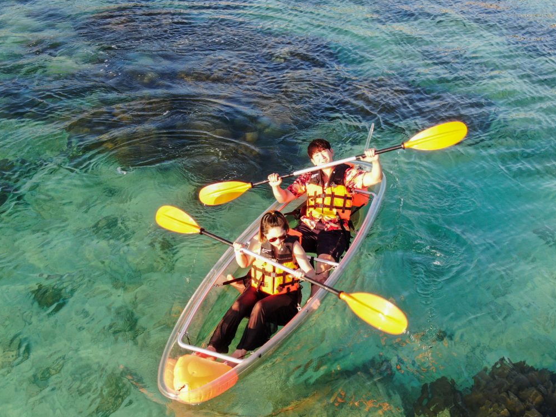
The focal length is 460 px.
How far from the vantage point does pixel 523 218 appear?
6.16 meters

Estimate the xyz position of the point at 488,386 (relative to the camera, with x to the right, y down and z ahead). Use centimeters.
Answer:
(192, 162, 416)

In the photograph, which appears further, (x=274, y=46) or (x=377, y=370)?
(x=274, y=46)

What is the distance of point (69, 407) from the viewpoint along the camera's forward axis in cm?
388

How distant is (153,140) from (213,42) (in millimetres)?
4825

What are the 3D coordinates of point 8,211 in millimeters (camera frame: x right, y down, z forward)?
(-3441, 39, 5859)

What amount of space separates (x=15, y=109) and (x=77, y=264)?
440 cm

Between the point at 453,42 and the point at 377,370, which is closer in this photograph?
the point at 377,370

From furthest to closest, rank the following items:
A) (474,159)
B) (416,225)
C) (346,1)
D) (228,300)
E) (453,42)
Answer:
(346,1), (453,42), (474,159), (416,225), (228,300)

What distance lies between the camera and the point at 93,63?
9927 mm

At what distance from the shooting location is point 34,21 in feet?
39.6

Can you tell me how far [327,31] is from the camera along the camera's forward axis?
11789mm

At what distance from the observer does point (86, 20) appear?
12177mm

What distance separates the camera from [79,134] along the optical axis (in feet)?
24.4

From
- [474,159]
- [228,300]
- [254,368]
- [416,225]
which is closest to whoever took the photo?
[254,368]

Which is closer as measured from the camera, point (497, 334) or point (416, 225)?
point (497, 334)

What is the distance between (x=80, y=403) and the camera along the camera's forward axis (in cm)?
391

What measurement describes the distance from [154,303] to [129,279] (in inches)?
19.4

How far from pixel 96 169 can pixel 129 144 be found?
784mm

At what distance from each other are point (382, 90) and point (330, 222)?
17.0ft

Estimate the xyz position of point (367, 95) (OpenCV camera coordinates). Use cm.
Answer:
(178, -226, 914)

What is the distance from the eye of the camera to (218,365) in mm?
3807

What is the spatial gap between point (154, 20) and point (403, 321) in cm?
1137
